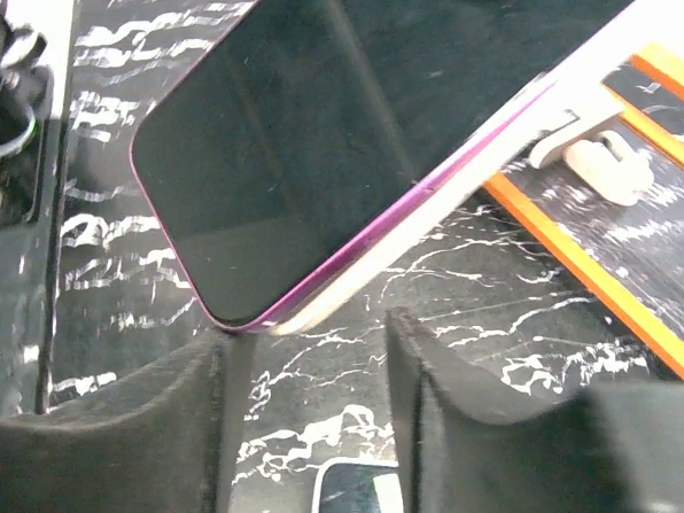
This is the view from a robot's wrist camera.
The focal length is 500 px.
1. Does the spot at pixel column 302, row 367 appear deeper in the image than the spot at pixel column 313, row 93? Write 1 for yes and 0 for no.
1
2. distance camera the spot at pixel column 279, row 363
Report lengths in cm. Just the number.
35.5
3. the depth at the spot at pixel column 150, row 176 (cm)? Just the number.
12.9
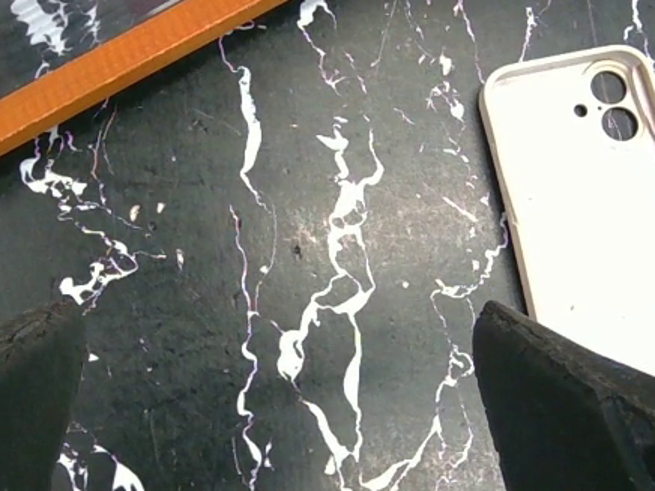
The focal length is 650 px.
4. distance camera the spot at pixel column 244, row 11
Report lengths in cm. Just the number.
27.1
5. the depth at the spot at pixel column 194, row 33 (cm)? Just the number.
26.7
